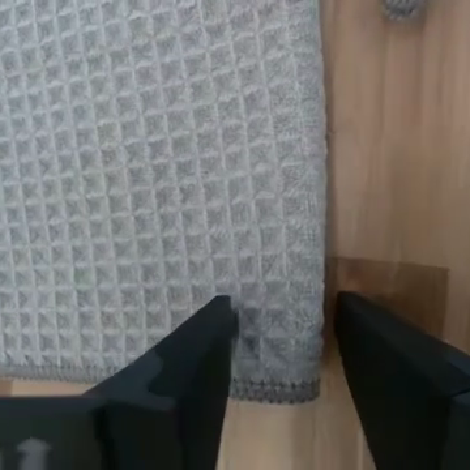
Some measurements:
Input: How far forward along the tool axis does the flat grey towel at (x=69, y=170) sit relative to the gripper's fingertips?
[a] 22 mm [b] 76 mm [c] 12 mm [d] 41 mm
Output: a
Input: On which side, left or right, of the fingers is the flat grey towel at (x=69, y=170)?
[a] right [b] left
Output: b
